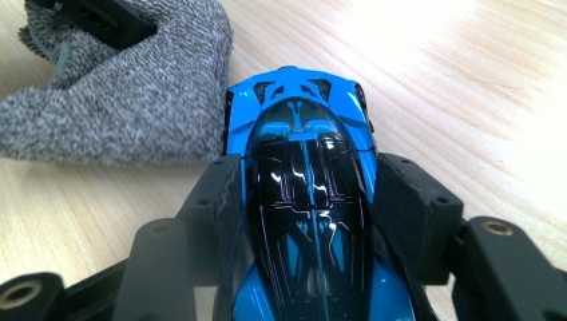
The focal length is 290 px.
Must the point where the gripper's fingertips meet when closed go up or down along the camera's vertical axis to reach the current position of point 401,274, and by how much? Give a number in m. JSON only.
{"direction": "down", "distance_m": 0.024}

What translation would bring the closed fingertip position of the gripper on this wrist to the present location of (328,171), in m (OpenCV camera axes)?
(0.005, -0.003, -0.025)

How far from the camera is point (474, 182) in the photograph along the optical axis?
13.8 cm

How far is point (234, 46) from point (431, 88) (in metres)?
0.126

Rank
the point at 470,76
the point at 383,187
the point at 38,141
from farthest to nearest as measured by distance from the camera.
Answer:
the point at 470,76 → the point at 38,141 → the point at 383,187

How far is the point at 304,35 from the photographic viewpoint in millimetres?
198

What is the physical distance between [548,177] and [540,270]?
120 millimetres

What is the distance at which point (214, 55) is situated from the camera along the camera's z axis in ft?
0.463

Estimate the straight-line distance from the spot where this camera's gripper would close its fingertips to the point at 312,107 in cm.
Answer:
2.9

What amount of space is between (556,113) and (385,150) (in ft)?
0.335

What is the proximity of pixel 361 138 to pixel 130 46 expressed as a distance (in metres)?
0.130

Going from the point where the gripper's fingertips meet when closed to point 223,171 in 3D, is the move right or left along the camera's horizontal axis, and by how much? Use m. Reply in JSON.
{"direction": "left", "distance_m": 0.025}

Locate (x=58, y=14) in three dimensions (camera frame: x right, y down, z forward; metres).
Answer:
(-0.112, -0.073, 0.144)

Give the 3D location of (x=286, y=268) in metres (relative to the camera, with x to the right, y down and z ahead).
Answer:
(0.001, 0.029, 0.077)

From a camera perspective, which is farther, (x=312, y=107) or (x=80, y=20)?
(x=80, y=20)

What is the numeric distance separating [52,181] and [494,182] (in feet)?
0.698

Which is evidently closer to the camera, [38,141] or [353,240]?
[353,240]

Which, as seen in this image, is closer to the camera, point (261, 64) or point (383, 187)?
point (383, 187)

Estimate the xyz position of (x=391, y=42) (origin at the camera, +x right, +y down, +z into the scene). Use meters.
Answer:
(0.072, -0.079, 0.194)

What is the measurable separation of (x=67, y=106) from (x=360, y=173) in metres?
0.122

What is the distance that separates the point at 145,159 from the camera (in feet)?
0.408

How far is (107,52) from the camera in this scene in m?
0.151

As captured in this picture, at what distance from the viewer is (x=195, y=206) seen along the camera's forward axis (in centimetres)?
6.6

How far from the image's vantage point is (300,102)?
0.400 ft

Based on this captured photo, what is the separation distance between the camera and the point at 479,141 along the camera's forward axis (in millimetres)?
150

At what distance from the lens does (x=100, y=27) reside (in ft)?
0.473

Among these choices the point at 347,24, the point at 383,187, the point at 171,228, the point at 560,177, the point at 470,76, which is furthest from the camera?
the point at 347,24
